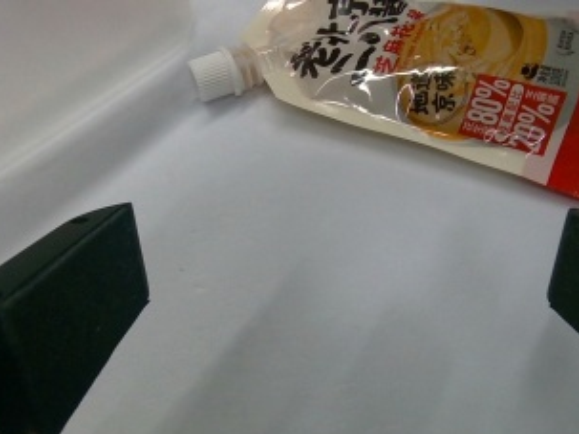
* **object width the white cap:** 1.7 centimeters
